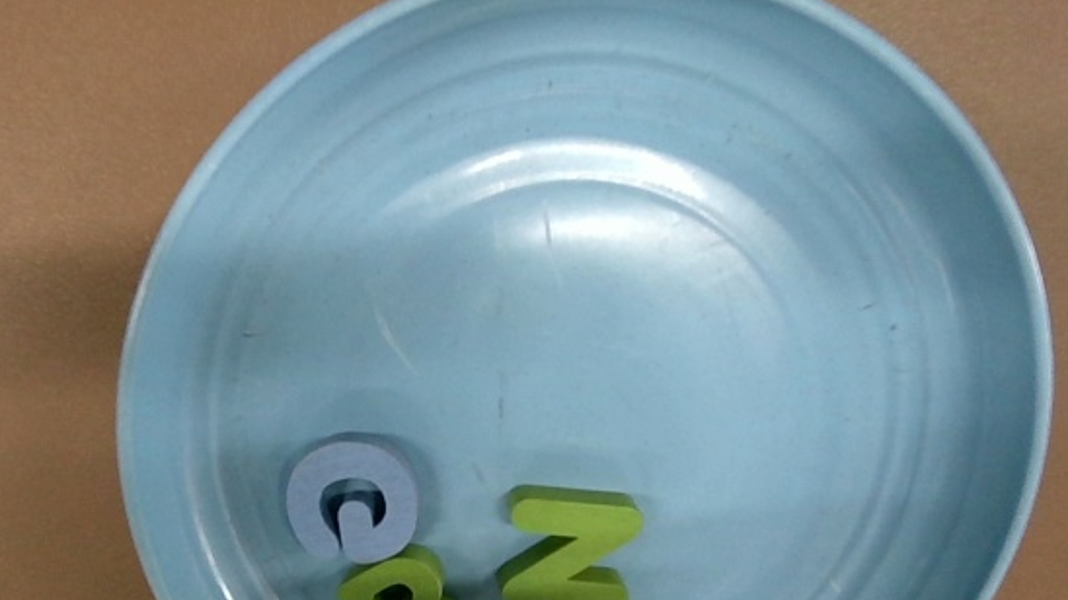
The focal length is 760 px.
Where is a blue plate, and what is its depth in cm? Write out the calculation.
Pixel: (809, 232)
Opposite edges: (141, 559), (1026, 230)
Apparent size = √((1026 - 141)² + (559 - 230)²) = 944 px
True size ≈ 19.4 cm
Depth = focal length · true size / apparent size = 760 · 19.4 / 944 = 15.6 cm
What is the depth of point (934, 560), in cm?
17.7
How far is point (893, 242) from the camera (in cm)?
16.3
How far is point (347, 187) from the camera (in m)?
0.162
